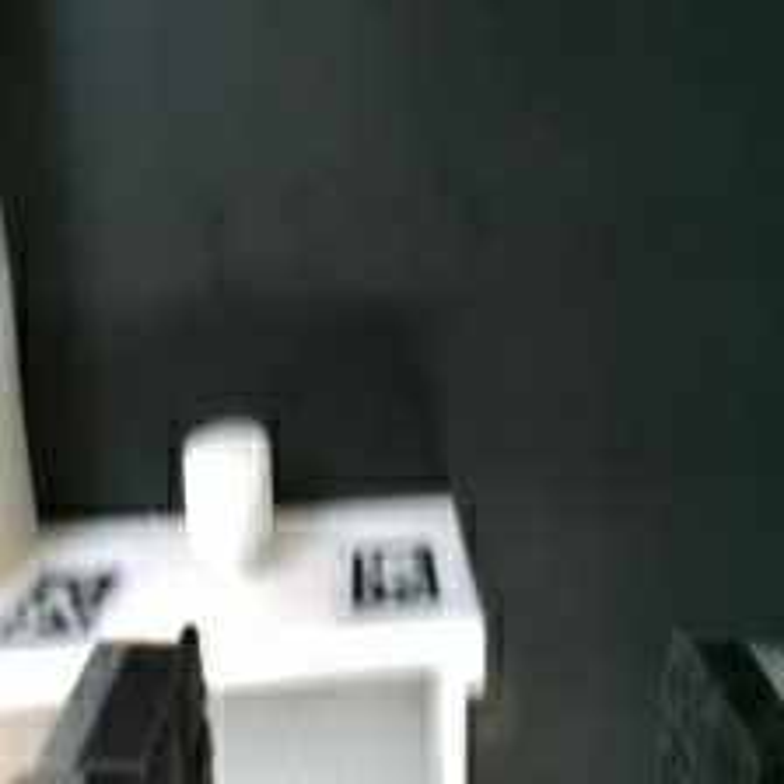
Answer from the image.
* **width across the knob:** 0.019 meters.
* **the square tag located at column 393, row 575 → the knob located at column 225, row 491 length:** 0.039 meters.
* **the knob camera depth:** 0.123 meters.
